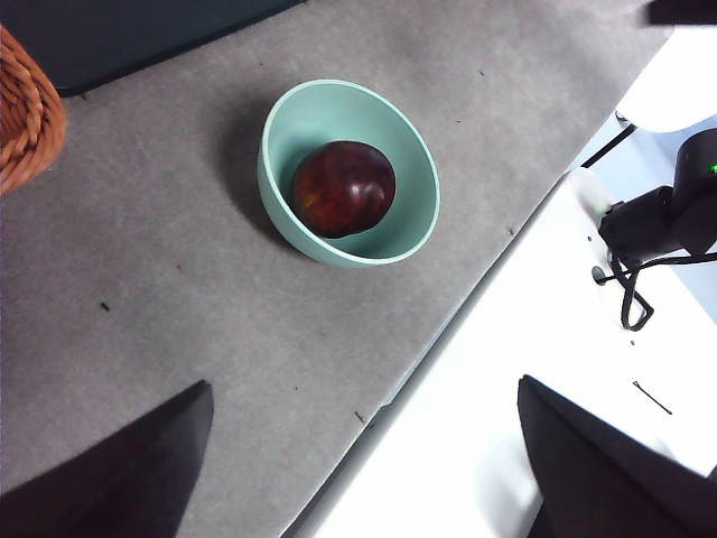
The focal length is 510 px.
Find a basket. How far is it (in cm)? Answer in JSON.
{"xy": [34, 122], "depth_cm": 21.3}
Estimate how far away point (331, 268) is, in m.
0.340
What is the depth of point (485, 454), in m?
0.358
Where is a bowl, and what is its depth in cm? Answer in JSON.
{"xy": [319, 112], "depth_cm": 33.5}
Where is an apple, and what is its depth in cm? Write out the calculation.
Position in the image: (344, 182)
Endpoints: (292, 189), (394, 189)
Apparent size = 394 − 292 = 102 px
True size ≈ 6.3 cm
Depth = focal length × true size ÷ apparent size = 510 × 6.3 ÷ 102 = 31.5 cm
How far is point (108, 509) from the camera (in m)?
0.081
